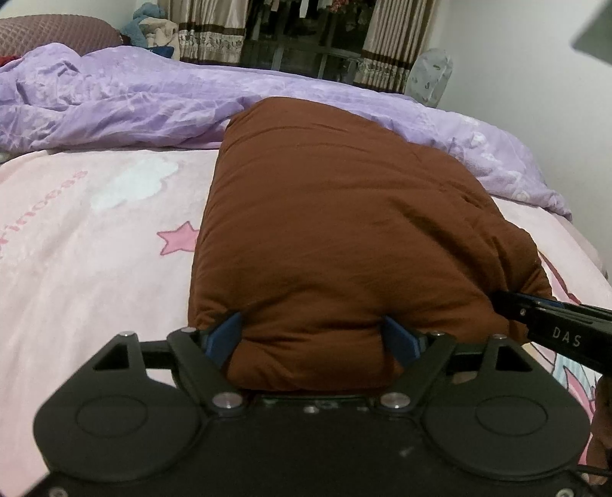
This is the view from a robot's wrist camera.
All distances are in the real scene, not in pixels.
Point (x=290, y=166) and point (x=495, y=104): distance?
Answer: 78.4 in
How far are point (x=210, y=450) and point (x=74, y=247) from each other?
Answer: 9.9 in
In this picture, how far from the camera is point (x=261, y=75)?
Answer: 25.3 in
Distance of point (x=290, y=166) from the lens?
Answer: 6.7 in
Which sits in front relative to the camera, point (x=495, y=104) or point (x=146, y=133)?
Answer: Point (x=146, y=133)
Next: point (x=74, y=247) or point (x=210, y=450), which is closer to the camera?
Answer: Point (x=210, y=450)
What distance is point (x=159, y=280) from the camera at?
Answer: 7.6 in
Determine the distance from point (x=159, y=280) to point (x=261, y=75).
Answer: 25.9 in
